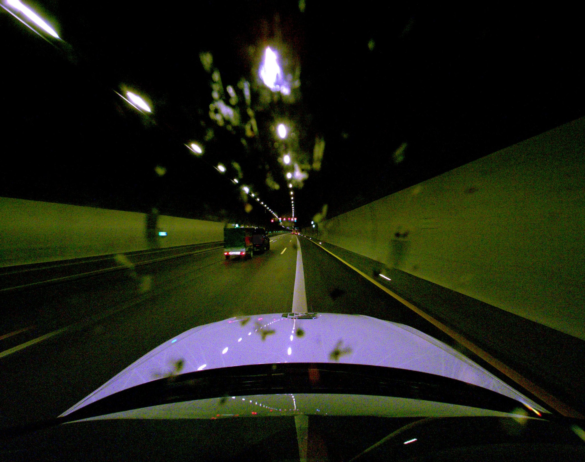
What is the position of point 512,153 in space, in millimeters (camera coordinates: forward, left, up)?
(3896, -3841, 1329)

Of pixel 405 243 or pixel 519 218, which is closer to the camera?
pixel 519 218

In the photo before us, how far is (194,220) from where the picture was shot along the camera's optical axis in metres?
26.6

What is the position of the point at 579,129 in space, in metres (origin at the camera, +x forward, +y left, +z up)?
(2.97, -3.84, 1.34)

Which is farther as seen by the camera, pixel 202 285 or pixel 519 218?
pixel 202 285

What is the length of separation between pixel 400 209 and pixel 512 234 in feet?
14.9

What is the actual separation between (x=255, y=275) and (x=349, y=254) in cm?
786

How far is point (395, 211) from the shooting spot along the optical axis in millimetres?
9001

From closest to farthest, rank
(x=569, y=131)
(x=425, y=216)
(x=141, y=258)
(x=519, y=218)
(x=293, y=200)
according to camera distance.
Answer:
1. (x=569, y=131)
2. (x=519, y=218)
3. (x=425, y=216)
4. (x=141, y=258)
5. (x=293, y=200)

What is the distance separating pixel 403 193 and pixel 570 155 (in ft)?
16.1

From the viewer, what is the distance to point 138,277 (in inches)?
293

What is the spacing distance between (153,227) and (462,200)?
21.7 metres

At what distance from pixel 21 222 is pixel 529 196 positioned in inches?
700

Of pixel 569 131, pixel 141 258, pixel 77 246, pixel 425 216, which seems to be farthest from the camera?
pixel 77 246

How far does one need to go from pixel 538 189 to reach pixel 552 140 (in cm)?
77

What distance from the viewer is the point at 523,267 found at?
3877 millimetres

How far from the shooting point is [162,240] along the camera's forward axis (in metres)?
20.2

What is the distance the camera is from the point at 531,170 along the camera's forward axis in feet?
12.1

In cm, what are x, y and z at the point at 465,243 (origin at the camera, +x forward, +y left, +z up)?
(530, -408, -34)

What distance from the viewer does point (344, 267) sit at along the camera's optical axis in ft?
30.4

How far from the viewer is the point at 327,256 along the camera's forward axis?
13.4 metres

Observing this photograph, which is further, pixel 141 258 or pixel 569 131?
pixel 141 258

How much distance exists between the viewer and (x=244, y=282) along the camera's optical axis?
660 centimetres
